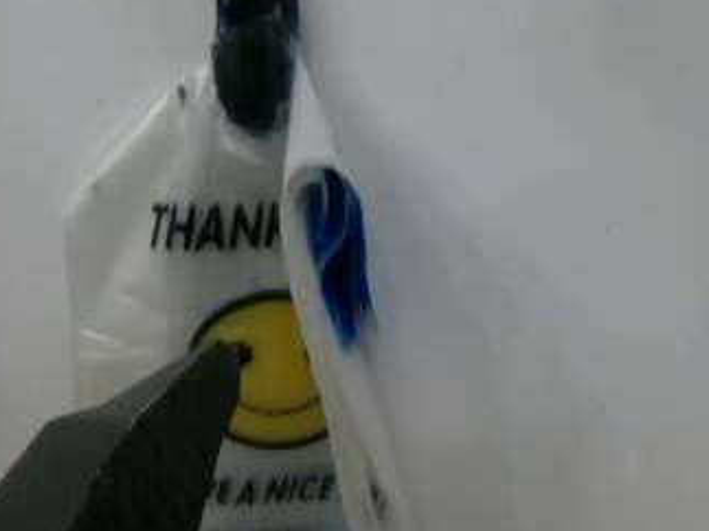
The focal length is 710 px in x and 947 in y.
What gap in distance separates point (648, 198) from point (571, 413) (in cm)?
13.1

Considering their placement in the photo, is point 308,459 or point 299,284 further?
point 308,459

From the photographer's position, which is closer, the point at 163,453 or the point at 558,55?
the point at 163,453

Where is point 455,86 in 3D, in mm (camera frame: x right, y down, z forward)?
(72, -94, 506)

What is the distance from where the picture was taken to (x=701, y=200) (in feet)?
1.57

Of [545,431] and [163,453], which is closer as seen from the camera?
[163,453]

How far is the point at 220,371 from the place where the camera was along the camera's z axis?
12.0 cm

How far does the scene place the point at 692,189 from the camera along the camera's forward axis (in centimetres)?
47.9

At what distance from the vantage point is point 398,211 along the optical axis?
1.721ft

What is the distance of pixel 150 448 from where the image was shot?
3.84 inches

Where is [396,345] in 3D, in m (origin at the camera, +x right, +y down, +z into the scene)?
(0.032, 0.045, 0.535)

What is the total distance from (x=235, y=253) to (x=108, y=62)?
14.1cm

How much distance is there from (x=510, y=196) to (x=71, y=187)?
1.075ft

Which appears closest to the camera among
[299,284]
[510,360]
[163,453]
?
[163,453]

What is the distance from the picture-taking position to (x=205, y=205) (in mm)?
522

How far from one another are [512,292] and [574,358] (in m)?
0.06

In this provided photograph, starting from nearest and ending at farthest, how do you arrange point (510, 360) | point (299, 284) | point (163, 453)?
point (163, 453), point (299, 284), point (510, 360)

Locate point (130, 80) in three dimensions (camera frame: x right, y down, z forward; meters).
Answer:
(-0.158, -0.099, 0.553)

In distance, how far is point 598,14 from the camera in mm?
480

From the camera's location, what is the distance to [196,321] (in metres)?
0.53

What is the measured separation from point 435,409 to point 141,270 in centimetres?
22.6

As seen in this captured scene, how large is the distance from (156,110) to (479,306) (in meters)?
0.25

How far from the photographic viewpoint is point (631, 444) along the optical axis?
1.669 ft
